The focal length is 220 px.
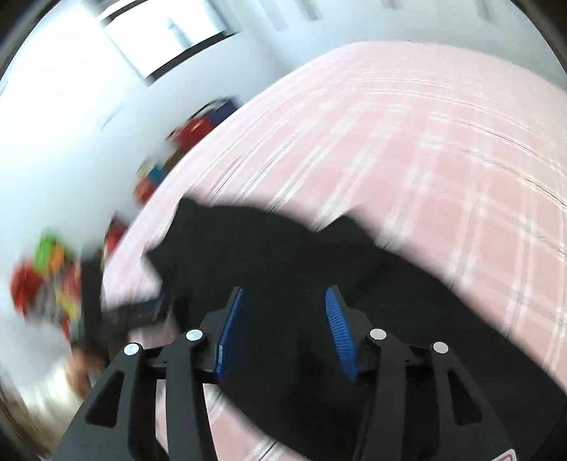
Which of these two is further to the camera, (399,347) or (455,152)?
(455,152)

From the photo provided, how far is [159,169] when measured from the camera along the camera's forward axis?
1437 millimetres

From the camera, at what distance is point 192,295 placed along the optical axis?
10.82 inches

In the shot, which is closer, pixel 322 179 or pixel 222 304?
pixel 222 304

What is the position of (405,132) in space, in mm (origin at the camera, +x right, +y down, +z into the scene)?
(199, -172, 291)

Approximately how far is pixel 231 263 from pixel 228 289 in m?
0.033

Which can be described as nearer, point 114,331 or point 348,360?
point 348,360

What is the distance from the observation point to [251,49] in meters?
1.763

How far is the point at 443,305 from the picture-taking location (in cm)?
14.6

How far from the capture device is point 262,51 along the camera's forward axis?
72.85 inches

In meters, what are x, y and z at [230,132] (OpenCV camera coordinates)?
(-0.154, -0.299, 0.566)

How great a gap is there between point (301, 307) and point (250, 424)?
0.143 meters

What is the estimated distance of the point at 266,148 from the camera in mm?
427

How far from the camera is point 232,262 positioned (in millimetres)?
267

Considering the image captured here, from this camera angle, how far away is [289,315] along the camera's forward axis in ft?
0.671

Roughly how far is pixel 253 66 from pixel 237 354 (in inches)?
105.00

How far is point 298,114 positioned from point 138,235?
0.499m
